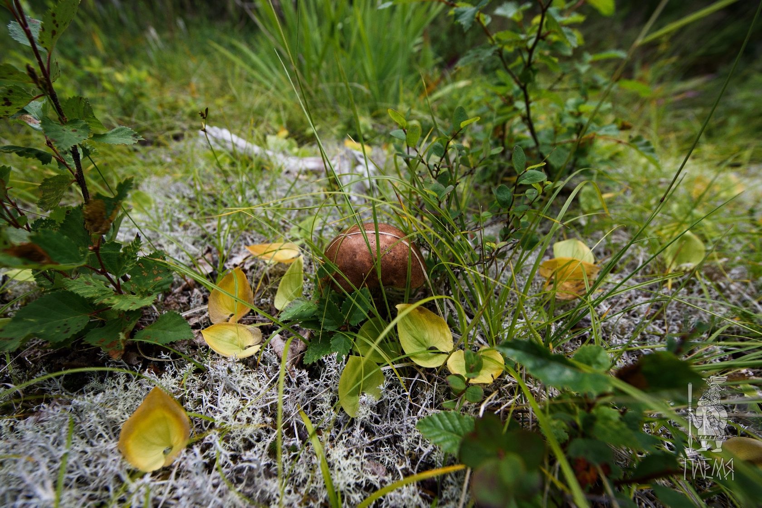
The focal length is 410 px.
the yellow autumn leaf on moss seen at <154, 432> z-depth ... 19.3 centimetres
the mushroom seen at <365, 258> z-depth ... 23.6 centimetres
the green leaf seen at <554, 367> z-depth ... 17.0 centimetres
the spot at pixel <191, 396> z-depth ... 22.5 centimetres
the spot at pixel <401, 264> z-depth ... 23.8 centimetres
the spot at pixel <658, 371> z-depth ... 16.0 centimetres
